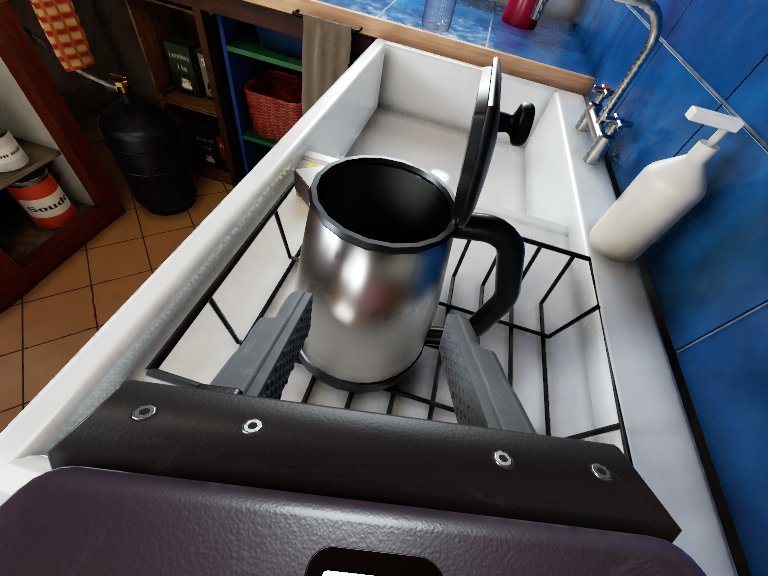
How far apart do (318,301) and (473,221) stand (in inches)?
5.53

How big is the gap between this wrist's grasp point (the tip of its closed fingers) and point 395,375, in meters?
0.21

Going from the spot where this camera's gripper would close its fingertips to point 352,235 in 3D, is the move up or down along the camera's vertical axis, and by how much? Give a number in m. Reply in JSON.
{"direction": "up", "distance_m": 0.051}

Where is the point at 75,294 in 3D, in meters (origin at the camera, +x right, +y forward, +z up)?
(-1.170, 1.274, -0.025)

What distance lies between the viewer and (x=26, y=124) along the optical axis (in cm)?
122.4

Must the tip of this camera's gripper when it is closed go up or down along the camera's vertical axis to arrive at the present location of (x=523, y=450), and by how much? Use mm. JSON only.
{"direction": "down", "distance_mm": 18}

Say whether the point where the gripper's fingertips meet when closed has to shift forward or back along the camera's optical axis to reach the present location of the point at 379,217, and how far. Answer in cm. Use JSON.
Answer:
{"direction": "forward", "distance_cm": 19.8}

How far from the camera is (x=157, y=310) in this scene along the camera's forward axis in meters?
0.36

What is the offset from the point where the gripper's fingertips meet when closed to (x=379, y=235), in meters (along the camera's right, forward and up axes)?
(-0.002, 0.222, 0.076)

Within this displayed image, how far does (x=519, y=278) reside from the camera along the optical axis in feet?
0.93

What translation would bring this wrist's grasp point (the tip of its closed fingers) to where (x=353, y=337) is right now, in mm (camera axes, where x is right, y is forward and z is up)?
(-23, 127, -27)

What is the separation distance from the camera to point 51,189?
1294mm

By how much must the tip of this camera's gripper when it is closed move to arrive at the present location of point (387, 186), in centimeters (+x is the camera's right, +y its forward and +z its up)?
(0.6, 16.1, 11.4)

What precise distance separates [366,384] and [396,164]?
21.7 centimetres

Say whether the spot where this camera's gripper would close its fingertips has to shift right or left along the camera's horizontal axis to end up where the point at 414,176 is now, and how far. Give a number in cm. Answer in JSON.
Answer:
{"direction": "right", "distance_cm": 3.1}

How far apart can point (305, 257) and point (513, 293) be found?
181mm

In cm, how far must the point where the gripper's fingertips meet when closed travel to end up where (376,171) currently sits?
19.1

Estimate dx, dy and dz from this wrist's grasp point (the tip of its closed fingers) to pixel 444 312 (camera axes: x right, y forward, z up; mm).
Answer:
(86, 299, -18)

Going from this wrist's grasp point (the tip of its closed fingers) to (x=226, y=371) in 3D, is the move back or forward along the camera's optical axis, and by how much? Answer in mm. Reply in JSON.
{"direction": "back", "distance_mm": 65}

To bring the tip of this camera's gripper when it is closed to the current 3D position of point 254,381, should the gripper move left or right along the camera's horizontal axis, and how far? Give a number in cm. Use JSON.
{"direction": "left", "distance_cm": 3.4}
